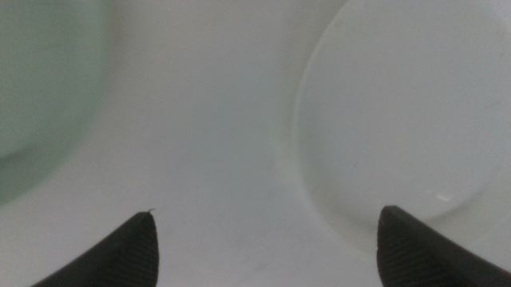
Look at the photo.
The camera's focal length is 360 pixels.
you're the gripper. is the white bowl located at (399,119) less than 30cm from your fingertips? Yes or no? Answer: Yes
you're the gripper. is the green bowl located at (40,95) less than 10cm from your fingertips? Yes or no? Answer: No
